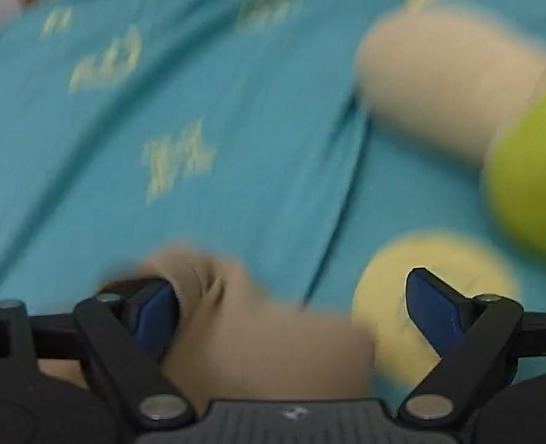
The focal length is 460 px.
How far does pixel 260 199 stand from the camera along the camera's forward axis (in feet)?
0.669

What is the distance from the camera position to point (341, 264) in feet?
0.582

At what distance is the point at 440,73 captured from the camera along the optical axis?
191 millimetres

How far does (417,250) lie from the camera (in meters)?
0.175

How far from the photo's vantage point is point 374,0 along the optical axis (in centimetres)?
36.3

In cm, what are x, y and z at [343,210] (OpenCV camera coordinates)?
(3.0, -0.5, 19.7)

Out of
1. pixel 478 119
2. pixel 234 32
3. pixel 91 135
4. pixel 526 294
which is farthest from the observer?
pixel 234 32

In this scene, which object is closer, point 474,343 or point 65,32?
point 474,343

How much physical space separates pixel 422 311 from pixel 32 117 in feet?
1.013

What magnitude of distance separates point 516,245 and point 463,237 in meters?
0.023

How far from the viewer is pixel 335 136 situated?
0.741 ft

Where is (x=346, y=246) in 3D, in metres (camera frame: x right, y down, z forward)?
(0.030, 0.010, 0.183)

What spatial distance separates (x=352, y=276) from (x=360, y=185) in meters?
0.051

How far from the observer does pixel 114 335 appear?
80 millimetres

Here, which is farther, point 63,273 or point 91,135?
point 91,135

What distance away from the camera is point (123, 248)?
19.9cm

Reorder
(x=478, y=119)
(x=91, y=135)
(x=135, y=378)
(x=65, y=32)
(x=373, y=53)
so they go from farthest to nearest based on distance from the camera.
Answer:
(x=65, y=32)
(x=91, y=135)
(x=373, y=53)
(x=478, y=119)
(x=135, y=378)

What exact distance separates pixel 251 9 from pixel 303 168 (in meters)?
0.233

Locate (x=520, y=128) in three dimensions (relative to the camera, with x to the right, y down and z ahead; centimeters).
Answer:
(9.3, -3.3, 15.1)

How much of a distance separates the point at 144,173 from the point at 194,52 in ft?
0.466

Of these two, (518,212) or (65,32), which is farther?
(65,32)

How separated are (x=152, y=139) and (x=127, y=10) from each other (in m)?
0.259

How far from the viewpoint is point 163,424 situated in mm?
58
